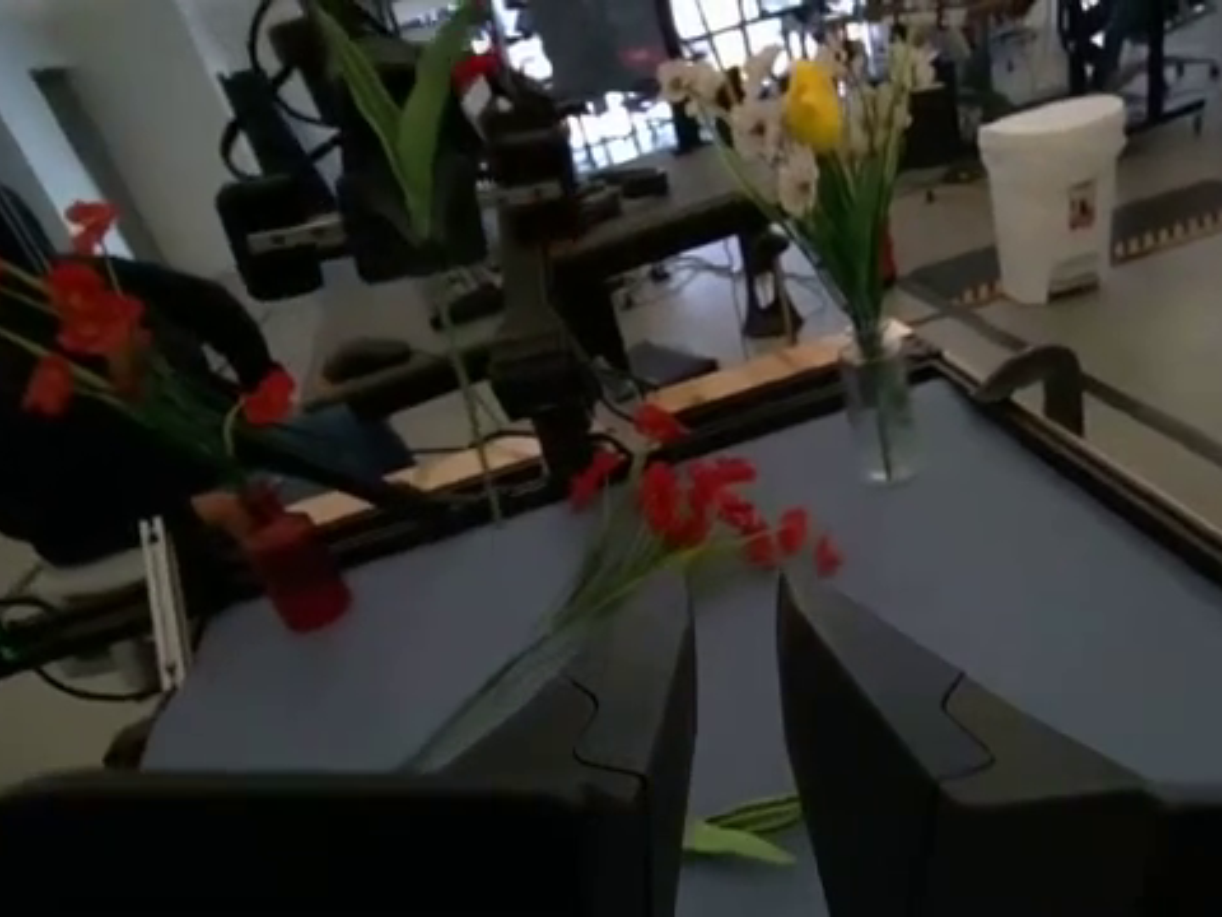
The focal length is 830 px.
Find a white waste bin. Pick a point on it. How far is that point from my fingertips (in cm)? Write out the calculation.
Where the fingertips would meet: pixel (740, 605), depth ≈ 10.9 cm
White waste bin: pixel (1052, 149), depth ≈ 270.1 cm
Ahead = object depth − fingertip depth = 270.1 − 10.9 = 259.2 cm
Right of the fingertips ≈ 128.1 cm
Down from the fingertips ≈ -105.7 cm
Total distance = √(ahead² + right² + down²) = √(259.2² + 128.1² + (-105.7)²) = 307.8 cm
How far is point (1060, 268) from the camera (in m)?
2.957
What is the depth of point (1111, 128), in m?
2.684
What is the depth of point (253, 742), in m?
0.598
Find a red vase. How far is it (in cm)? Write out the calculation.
Pixel: (288, 556)
Opposite edges: (261, 498), (324, 626)
Span in pixels = √((324 − 261)² + (626 − 498)²) = 143 px
Physical span ≈ 12.1 cm
Depth = focal length × physical span / span in pixels = 830 × 12.1 / 143 = 70.2 cm
